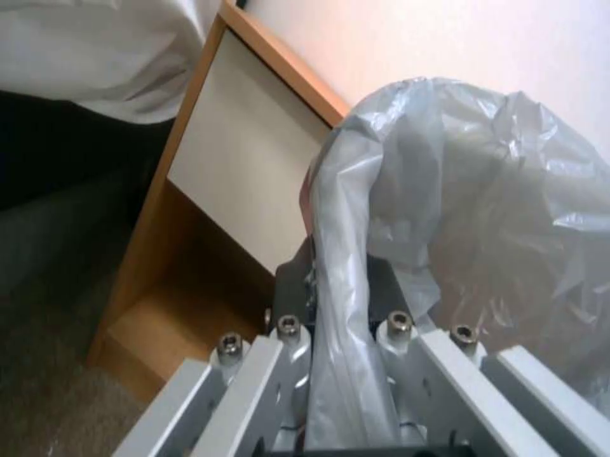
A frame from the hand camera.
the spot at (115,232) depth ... 0.61 meters
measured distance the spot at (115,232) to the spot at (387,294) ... 0.64 meters
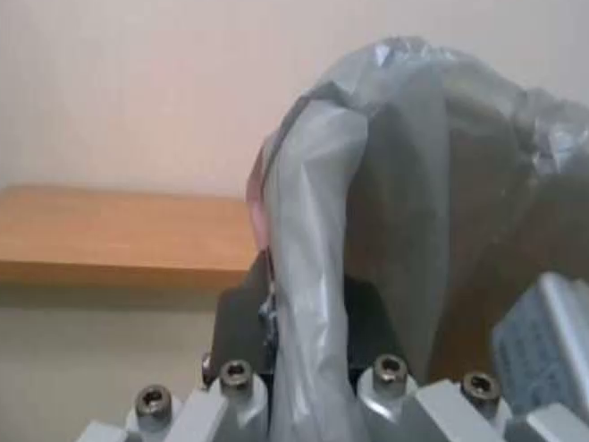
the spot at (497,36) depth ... 0.77 meters
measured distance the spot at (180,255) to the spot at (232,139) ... 0.33 meters
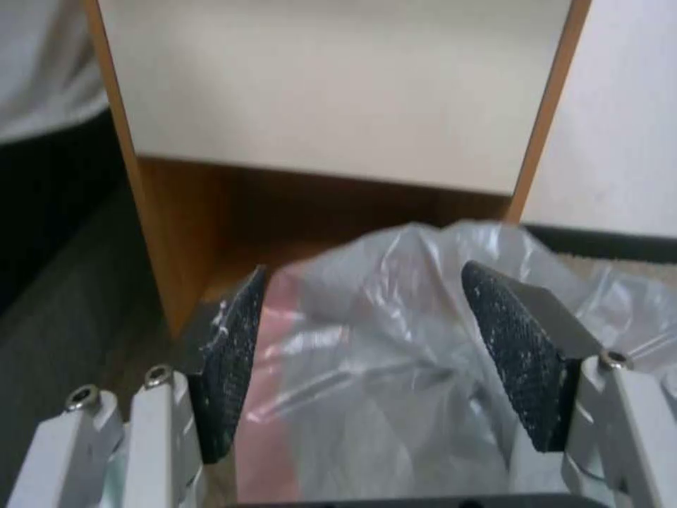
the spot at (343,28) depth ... 0.27 meters
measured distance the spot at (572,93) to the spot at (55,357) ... 0.84 meters
